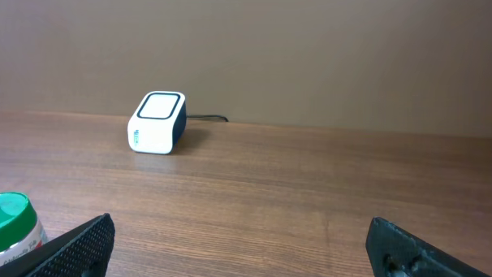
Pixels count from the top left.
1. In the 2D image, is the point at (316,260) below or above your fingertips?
The point at (316,260) appears below the fingertips in the 2D image.
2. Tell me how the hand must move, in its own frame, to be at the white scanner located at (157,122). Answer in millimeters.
It's 156mm left, 113mm down and 376mm forward.
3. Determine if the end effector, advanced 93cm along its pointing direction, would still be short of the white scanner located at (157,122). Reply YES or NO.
NO
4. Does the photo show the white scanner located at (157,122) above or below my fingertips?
In the photo, the white scanner located at (157,122) is above the fingertips.
